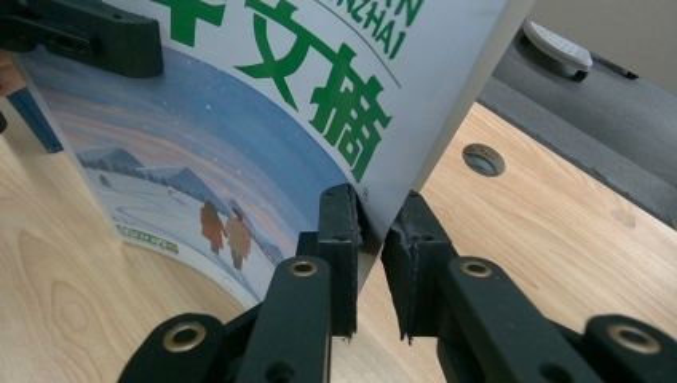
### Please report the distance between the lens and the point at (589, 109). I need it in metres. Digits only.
1.505

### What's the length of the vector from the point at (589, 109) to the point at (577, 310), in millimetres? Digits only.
1583

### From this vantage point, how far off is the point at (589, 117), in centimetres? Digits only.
147.4

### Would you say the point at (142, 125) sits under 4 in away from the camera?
nope

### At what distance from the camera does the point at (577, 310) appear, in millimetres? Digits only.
292

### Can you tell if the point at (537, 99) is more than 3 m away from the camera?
nope

